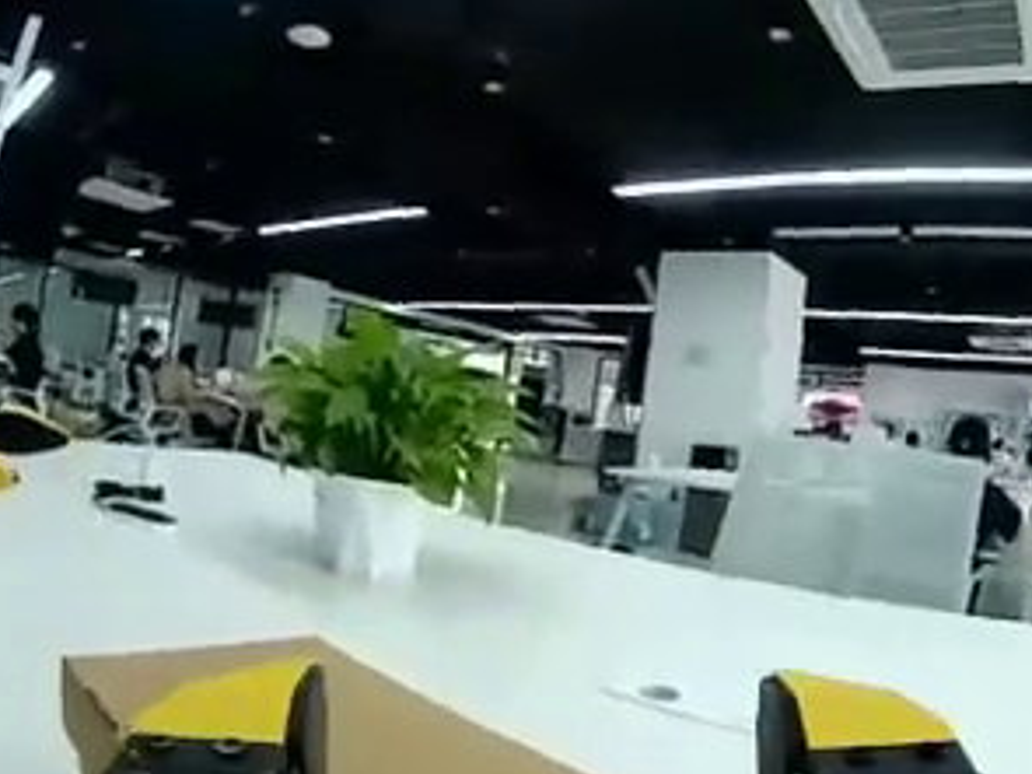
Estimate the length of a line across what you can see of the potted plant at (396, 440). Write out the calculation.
True size ≈ 26.3 cm
Edges: (314, 468), (510, 402)
Size in pixels = √((510 - 314)² + (468 - 402)²) = 207 px
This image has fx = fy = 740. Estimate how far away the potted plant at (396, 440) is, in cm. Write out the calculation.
Depth = focal length · true size / size in pixels = 740 · 26.3 / 207 = 94.0 cm
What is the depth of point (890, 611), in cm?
95.1
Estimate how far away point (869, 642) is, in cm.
78.7
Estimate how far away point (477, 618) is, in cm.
79.4
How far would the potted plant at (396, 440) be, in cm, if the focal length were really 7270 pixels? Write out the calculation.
Depth = focal length · true size / size in pixels = 7270 · 26.3 / 207 = 923.7 cm
